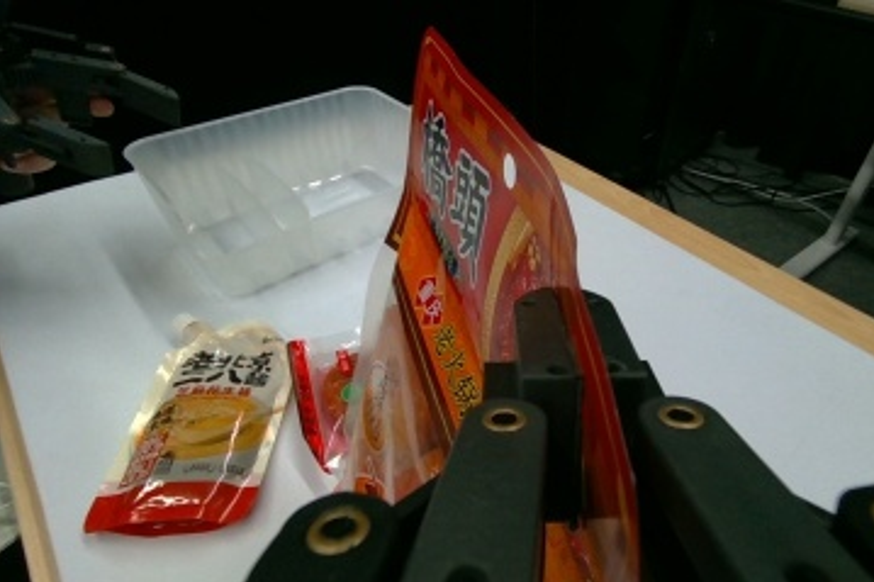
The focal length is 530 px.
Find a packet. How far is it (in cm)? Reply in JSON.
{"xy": [178, 488], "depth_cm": 29.3}
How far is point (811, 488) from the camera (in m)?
0.331
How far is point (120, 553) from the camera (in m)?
0.283
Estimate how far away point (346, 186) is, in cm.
57.6
